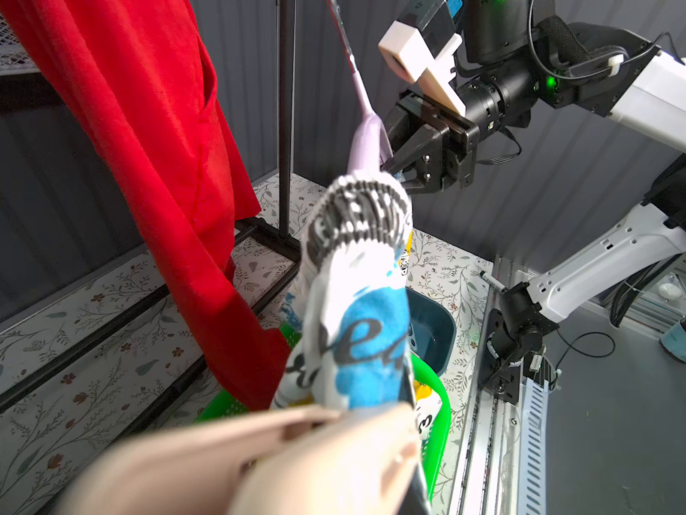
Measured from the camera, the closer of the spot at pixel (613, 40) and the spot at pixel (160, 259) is the spot at pixel (160, 259).
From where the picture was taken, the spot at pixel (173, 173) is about 0.180m away.
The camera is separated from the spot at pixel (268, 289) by 0.608m.
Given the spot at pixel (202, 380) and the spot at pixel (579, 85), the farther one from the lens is the spot at pixel (202, 380).
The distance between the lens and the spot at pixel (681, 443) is 0.494m.
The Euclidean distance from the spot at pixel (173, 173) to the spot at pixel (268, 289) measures 0.445m.
